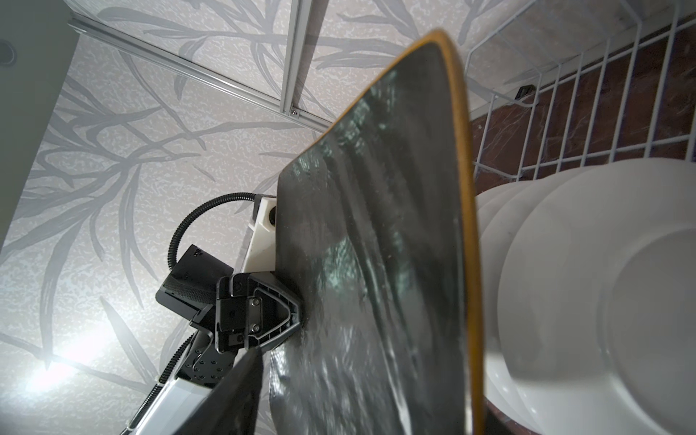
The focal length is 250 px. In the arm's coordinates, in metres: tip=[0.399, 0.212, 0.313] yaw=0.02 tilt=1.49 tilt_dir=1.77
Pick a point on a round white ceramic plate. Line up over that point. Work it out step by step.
Round white ceramic plate: pixel (598, 289)
Spot straight below the gripper: (594, 411)
Error right in the picture: about 0.044 m
Error up in the picture: about 0.042 m
Picture right, in the arm's axes = (cos(yaw), sin(yaw)) = (cos(0.02), sin(0.02)) = (1.000, 0.020)
Picture up, in the arm's axes = (-sin(yaw), cos(yaw)) = (-0.020, 1.000)
Move = error right * picture right + error up * picture up = 0.044 * (1.000, 0.020) + 0.042 * (-0.020, 1.000) = (0.043, 0.043) m
Target = tip + move = (0.399, 0.212) + (0.043, 0.043) = (0.442, 0.255) m
Distance to move = sqrt(0.043^2 + 0.043^2) = 0.061 m
Lined up to begin with (within 0.02 m)? 0.061 >= 0.02, so no
